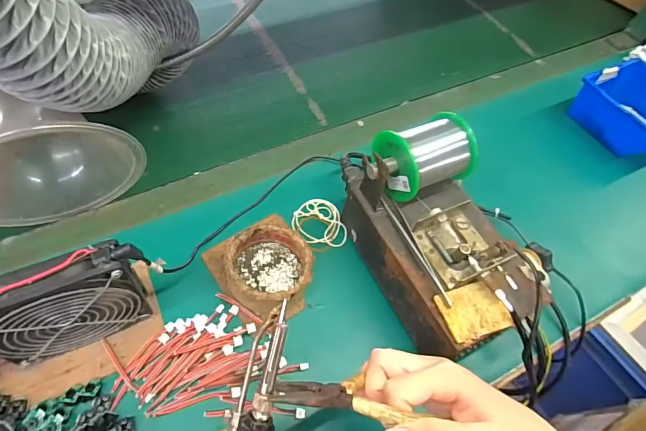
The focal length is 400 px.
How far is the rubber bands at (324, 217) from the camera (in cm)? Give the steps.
Endpoints: (291, 227), (346, 228)
Physical span ≈ 6.3 cm
Span in the image = √((346 - 291)² + (228 - 227)²) = 55 px
Distance from the camera = focal length × physical span / span in the image = 400 × 6.3 / 55 = 45.8 cm
